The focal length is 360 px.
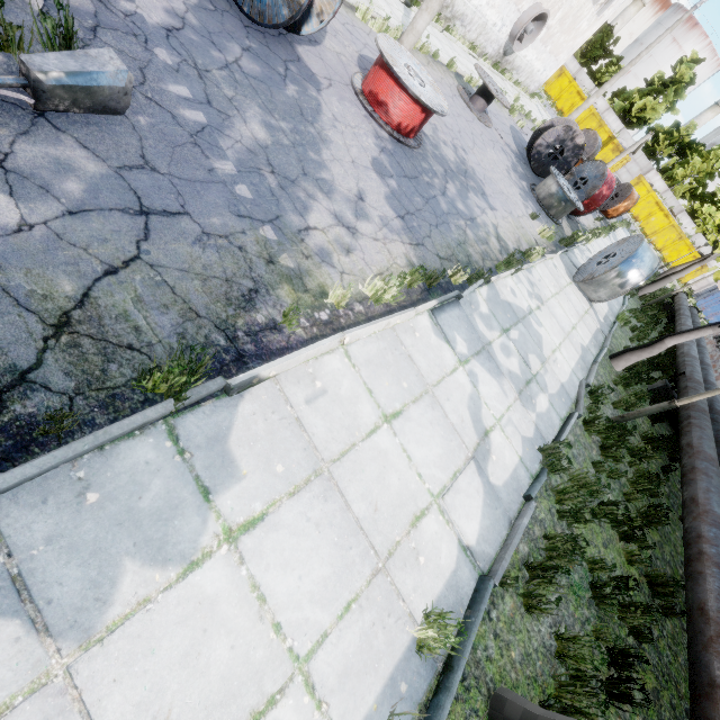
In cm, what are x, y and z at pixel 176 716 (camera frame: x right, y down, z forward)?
(-104, 202, 204)

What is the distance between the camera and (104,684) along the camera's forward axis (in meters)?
1.94

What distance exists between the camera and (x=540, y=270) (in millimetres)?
10102

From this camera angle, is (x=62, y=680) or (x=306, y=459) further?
(x=306, y=459)

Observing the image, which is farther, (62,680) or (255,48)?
(255,48)

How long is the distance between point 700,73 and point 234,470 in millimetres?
91180

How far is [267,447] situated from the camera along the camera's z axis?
10.1ft

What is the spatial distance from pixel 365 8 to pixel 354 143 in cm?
664

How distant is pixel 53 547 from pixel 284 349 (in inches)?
86.3

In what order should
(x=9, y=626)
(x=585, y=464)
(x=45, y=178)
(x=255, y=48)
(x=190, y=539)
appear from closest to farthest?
(x=9, y=626)
(x=190, y=539)
(x=45, y=178)
(x=255, y=48)
(x=585, y=464)

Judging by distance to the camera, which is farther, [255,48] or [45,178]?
[255,48]

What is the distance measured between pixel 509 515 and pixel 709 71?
295 ft

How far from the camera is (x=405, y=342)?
488cm

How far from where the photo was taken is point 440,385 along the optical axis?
4.94 m

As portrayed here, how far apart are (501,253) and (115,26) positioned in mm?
7851

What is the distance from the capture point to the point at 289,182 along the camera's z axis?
486 centimetres

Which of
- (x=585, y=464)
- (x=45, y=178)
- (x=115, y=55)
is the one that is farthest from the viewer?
(x=585, y=464)

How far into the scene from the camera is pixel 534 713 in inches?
120

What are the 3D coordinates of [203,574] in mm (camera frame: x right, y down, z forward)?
(-1052, 1436, 2412)

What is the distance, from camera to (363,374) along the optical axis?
414 cm

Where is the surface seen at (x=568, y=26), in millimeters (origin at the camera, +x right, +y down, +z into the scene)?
(13414, -21441, 23141)

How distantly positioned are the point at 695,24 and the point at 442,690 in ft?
294

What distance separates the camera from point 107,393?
2.54 meters
